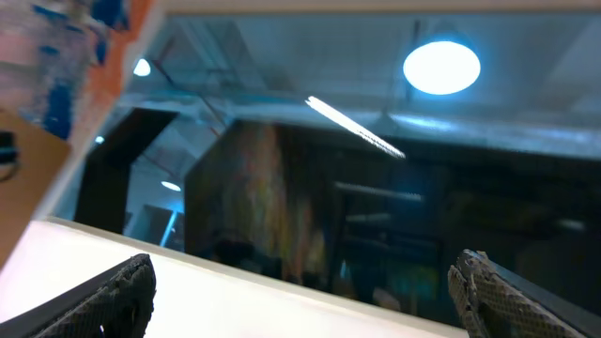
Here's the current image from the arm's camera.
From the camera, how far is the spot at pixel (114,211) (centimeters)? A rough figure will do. 95 centimeters
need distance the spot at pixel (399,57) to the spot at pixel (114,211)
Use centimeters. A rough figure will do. 107 centimeters
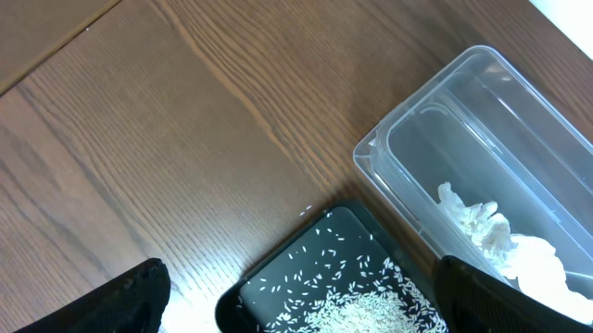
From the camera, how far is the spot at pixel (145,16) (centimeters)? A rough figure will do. 38 centimeters
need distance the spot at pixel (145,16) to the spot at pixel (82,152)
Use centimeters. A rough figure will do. 19 centimeters
